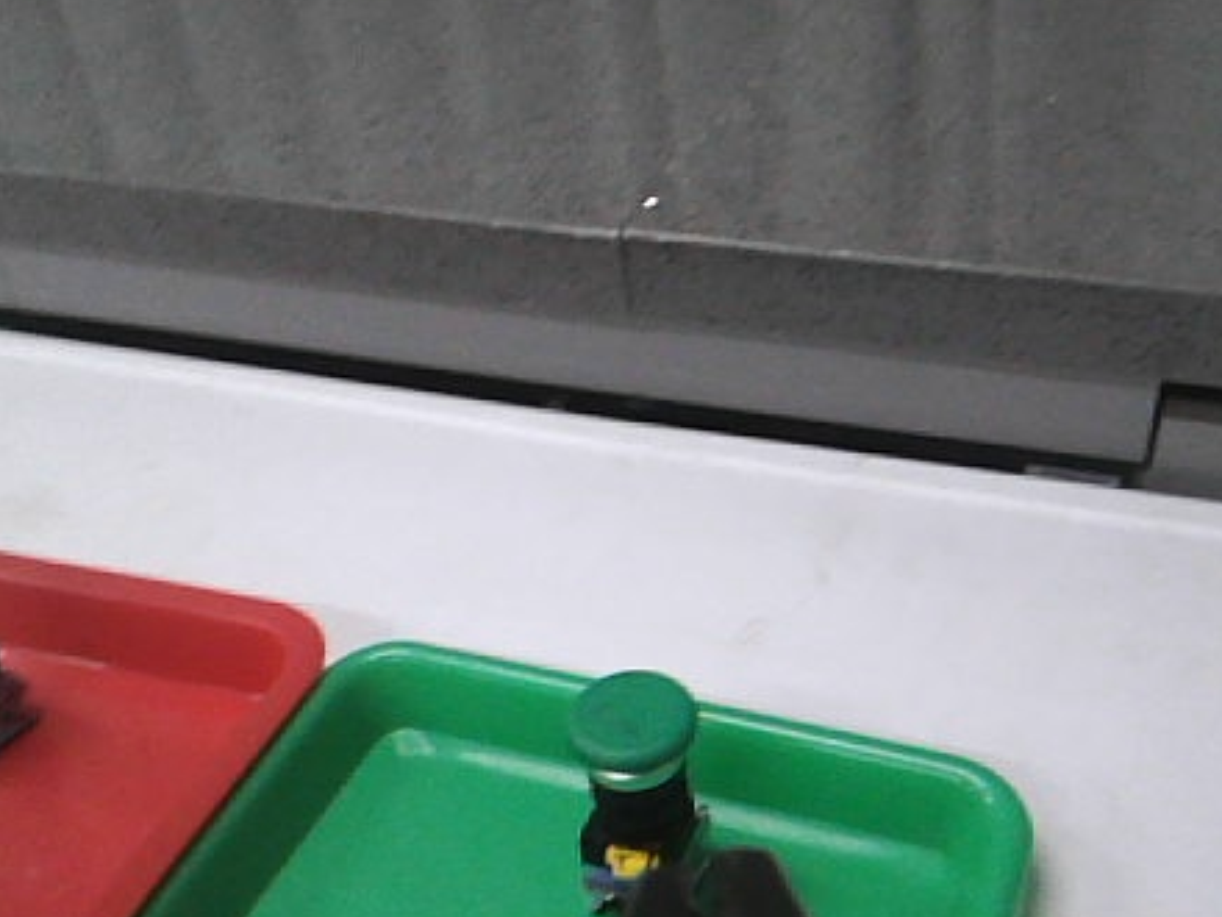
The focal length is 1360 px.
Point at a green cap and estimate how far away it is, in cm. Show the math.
Pixel: (631, 726)
Edge pixels: (570, 729), (692, 729)
Apparent size = 692 - 570 = 122 px
Real size ~ 3.4 cm
Depth = focal length * real size / apparent size = 1360 * 3.4 / 122 = 37.9 cm
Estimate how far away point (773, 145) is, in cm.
62.1
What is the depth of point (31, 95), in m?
0.724
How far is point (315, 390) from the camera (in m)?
0.682
